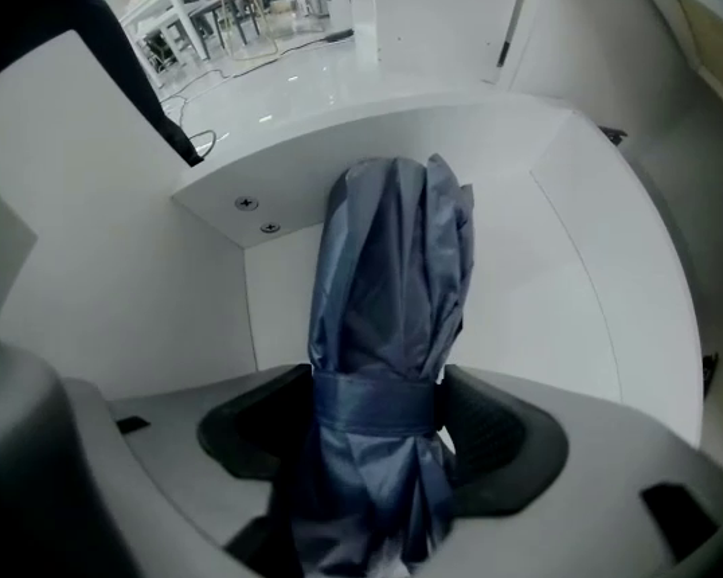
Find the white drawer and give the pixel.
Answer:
(596, 316)

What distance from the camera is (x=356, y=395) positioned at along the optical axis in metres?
0.072

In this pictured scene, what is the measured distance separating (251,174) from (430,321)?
0.350 feet

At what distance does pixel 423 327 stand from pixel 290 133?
0.323 feet

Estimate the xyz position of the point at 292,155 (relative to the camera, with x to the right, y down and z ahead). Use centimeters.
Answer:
(-3.3, -6.2, 8.2)

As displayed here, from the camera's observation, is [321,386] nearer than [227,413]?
No

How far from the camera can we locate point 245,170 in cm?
8.2

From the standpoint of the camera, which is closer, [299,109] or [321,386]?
[321,386]

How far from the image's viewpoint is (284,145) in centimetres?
7.6

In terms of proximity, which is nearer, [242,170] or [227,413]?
[227,413]

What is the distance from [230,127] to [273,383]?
630 millimetres

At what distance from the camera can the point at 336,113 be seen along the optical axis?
0.072 metres

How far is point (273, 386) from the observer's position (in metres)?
0.071

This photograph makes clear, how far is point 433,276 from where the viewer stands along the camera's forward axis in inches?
2.91

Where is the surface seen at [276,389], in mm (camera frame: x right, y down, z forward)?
(-31, 37, 69)

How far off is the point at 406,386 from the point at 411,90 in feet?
1.837

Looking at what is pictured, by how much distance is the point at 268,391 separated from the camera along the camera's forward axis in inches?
2.61

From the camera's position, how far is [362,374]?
0.073m
